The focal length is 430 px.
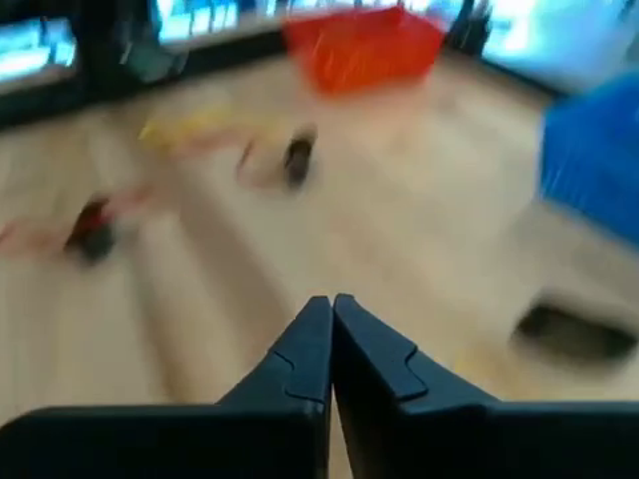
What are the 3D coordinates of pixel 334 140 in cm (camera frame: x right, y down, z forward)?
(1.3, -9.1, 39.9)

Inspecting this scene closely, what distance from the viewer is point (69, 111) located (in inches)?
17.99

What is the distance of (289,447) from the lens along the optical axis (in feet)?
0.113

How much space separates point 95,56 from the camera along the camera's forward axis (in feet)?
1.468

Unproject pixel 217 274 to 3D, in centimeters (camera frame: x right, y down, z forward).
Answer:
(-6.8, 2.3, 28.5)

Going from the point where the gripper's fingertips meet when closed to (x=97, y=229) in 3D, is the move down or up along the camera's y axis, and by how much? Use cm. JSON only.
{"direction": "up", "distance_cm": 2.6}

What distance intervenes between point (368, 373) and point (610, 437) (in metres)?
0.037

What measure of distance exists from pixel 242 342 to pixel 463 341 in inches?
4.88

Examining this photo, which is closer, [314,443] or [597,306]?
[314,443]

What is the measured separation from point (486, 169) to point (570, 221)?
76mm

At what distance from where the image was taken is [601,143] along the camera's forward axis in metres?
0.350

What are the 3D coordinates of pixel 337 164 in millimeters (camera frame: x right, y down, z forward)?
(15, -64, 371)

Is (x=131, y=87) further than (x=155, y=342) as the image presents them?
Yes

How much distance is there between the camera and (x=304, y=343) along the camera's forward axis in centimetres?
7.6

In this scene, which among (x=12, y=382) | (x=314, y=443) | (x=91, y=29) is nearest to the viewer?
(x=314, y=443)

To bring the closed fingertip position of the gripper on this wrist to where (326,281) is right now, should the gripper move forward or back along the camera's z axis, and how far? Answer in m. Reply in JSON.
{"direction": "forward", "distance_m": 0.168}

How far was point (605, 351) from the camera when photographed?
8.76 inches

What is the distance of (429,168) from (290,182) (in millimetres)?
115

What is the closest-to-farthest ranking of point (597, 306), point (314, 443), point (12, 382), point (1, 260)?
point (314, 443) → point (12, 382) → point (597, 306) → point (1, 260)

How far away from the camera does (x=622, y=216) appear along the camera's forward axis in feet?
0.933

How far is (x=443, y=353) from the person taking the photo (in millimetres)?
239

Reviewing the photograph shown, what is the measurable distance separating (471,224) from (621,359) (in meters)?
0.119

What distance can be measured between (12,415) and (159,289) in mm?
103

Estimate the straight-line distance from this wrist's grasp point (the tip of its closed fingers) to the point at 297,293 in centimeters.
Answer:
16.4

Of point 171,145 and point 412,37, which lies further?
point 412,37

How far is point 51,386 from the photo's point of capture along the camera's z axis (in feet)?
0.748

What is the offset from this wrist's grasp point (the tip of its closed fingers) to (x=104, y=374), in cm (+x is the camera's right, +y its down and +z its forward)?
(-12.4, 5.7, 12.3)
